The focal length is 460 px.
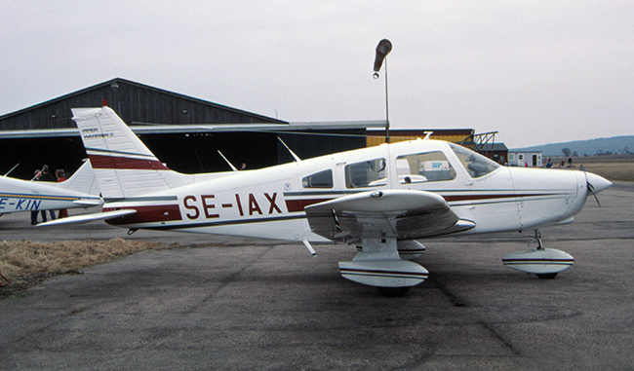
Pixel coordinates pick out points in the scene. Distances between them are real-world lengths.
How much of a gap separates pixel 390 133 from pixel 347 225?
34660 mm

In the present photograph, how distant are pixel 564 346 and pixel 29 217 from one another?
62.1 ft

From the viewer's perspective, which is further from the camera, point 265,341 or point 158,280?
point 158,280

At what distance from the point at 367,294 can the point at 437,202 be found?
1.78 metres

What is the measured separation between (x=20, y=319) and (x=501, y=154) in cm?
4543

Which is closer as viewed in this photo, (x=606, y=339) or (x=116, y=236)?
(x=606, y=339)

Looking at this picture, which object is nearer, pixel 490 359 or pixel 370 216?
pixel 490 359

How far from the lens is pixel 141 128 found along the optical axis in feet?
72.2

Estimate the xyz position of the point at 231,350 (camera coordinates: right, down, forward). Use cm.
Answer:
(-76, 147, 407)

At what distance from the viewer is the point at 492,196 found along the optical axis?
623cm

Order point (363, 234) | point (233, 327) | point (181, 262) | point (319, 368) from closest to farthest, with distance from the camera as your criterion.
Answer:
1. point (319, 368)
2. point (233, 327)
3. point (363, 234)
4. point (181, 262)

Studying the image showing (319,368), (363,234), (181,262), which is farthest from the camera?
(181,262)

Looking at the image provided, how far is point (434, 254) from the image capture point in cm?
841

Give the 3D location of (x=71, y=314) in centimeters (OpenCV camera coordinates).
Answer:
(-282, 148, 527)

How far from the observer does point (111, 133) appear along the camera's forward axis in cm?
702

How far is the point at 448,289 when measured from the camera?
19.6 ft

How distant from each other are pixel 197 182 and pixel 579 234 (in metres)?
8.56

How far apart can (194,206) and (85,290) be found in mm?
1856

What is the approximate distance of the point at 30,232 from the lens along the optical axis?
42.7 ft

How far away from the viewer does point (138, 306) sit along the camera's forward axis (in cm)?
554

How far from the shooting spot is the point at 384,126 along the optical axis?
2194 centimetres

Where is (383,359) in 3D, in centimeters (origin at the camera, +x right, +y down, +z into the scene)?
(55, 144, 378)

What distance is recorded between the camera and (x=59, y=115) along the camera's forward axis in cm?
2595
